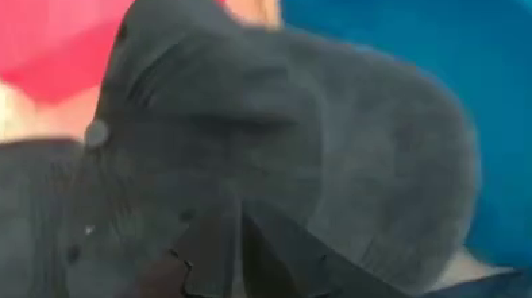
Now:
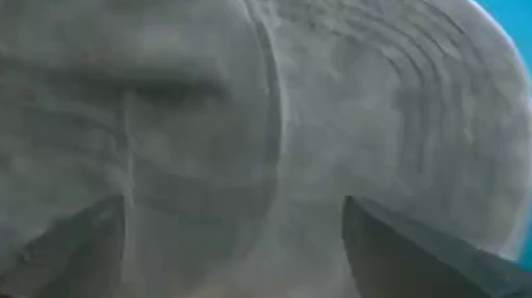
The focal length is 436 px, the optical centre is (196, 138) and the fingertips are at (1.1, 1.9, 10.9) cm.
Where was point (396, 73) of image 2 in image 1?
[391, 119]
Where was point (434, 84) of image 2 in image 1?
[414, 126]
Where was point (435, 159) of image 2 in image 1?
[416, 168]
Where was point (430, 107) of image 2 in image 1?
[412, 139]
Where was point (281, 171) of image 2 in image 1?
[324, 174]
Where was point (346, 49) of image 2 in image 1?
[360, 106]
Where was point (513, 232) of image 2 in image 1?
[466, 212]
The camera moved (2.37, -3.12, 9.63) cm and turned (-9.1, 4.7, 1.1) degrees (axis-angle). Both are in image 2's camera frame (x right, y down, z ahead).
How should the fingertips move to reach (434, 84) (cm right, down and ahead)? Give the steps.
In image 1: (414, 126)
Lens distortion: small
Corrected for the turn = (414, 126) rotated by (9.1, -4.7, -1.1) degrees = (373, 54)
Shift in x = 373 - 434 = -61 px
Pixels from centre = 373 - 196 = 177 px
Depth = (focal length * move right - pixels from centre * move ahead) / shift = (436 * 2.37 - 177 * 9.63) / (-61) = (1033.32 - 1704.51) / (-61) = -671.19 / (-61) = 11.0 cm
Right of the camera = (x - centre x) * depth / focal length = (434 - 196) * 11.0 / 436 = 6.0 cm
Down from the camera = (y - centre y) * depth / focal length = (84 - 138) * 11.0 / 436 = -1.4 cm
Offset = (right, down, depth) - fingertips = (6.0, -1.4, 11.0) - (1.1, 1.9, 10.9) = (4.9, -3.3, 0.1) cm
If I closed now, would that point be between the fingertips? no
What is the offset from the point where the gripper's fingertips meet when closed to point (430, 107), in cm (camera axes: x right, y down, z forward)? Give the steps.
In image 1: (412, 139)
Lens distortion: small
Corrected for the turn = (412, 139) rotated by (9.1, -4.7, -1.1) degrees = (371, 67)
Shift in x = 371 - 430 = -59 px
Pixels from centre = 371 - 196 = 175 px
Depth = (focal length * move right - pixels from centre * move ahead) / shift = (436 * 2.37 - 175 * 9.63) / (-59) = (1033.32 - 1685.25) / (-59) = -651.93 / (-59) = 11.0 cm
Right of the camera = (x - centre x) * depth / focal length = (430 - 196) * 11.0 / 436 = 5.9 cm
Down from the camera = (y - centre y) * depth / focal length = (107 - 138) * 11.0 / 436 = -0.8 cm
Offset = (right, down, depth) - fingertips = (5.9, -0.8, 11.0) - (1.1, 1.9, 10.9) = (4.8, -2.7, 0.1) cm
If I closed now, would that point be between the fingertips? no
